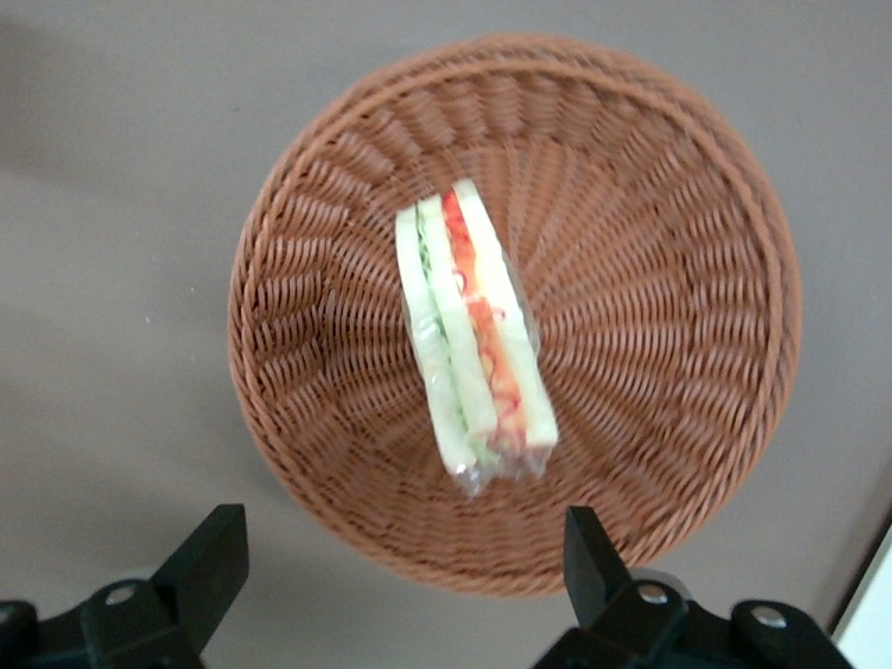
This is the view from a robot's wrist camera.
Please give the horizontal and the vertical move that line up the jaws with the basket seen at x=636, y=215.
117 millimetres to the right; 98 millimetres up

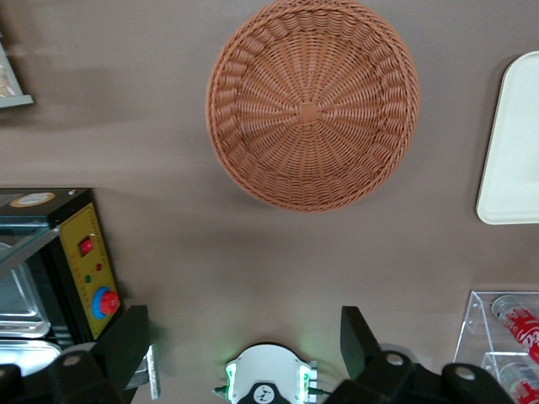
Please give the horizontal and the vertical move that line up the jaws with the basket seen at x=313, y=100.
76 millimetres to the right; 154 millimetres up

